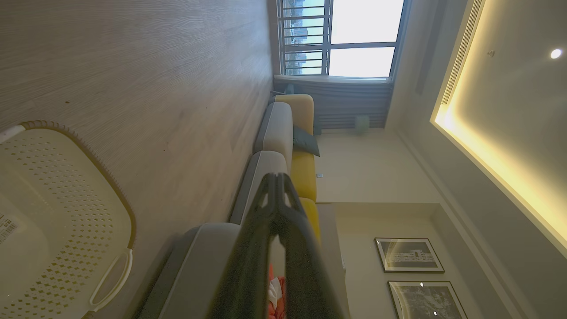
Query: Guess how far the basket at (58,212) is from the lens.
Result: 39.8cm
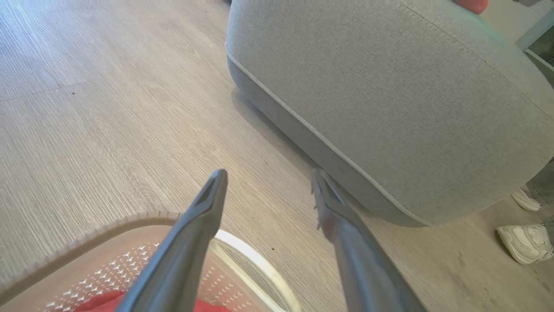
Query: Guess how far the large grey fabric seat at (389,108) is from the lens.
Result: 31.2cm
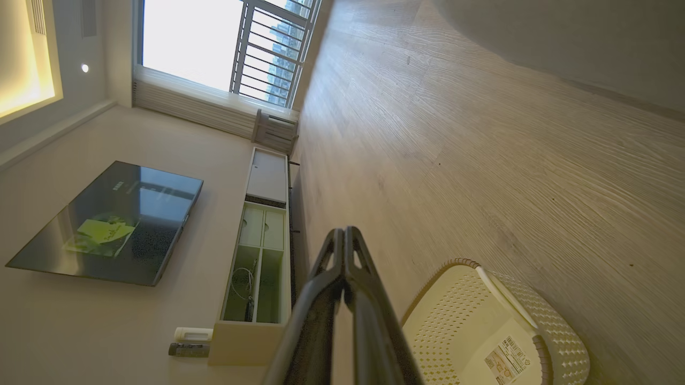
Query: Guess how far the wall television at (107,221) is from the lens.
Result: 174.9cm
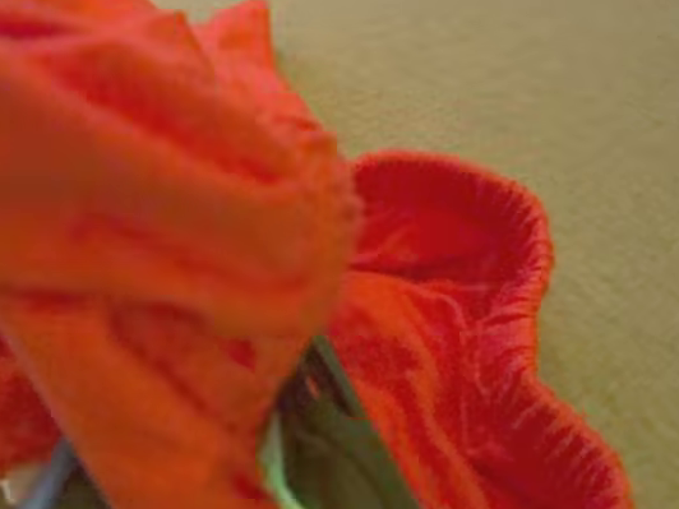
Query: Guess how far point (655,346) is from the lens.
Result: 20.2cm
